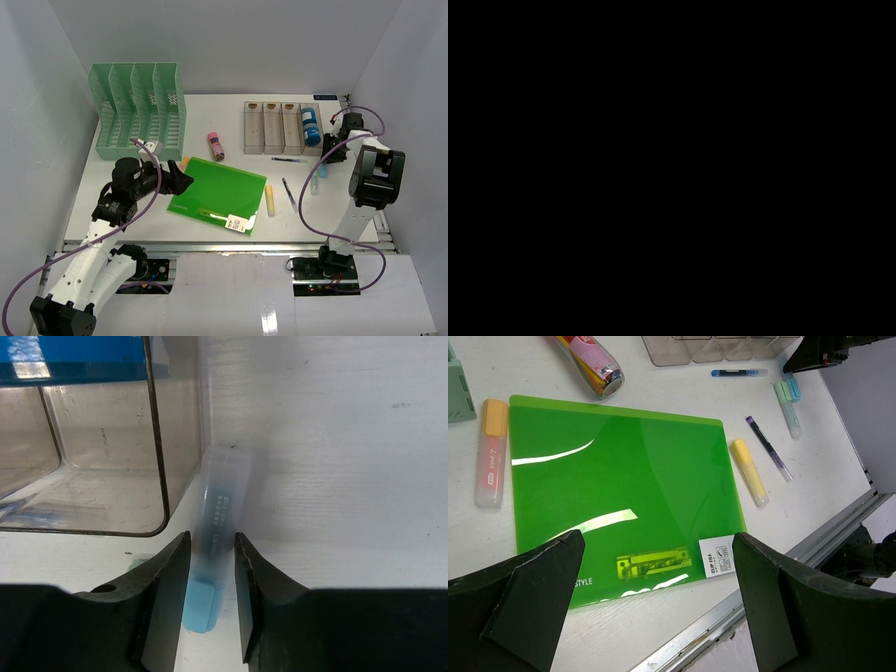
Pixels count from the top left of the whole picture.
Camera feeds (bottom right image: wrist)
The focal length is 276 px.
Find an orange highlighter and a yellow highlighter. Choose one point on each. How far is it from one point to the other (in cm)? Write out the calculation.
Orange highlighter: at (492, 451), depth ≈ 28.3 cm
Yellow highlighter: at (750, 472), depth ≈ 45.1 cm
Offset in the image plane ≈ 32.0 cm
Depth offset = 45.1 − 28.3 = 16.8 cm
Distance = √(offset in the image plane² + depth offset²) = √(32.0² + 16.8²) = 36.1 cm
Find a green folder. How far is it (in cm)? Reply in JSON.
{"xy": [623, 476], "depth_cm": 35.8}
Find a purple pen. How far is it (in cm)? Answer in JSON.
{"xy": [769, 448], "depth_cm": 49.7}
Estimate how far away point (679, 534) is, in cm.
37.7
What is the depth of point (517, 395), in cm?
31.8
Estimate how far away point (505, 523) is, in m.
0.286
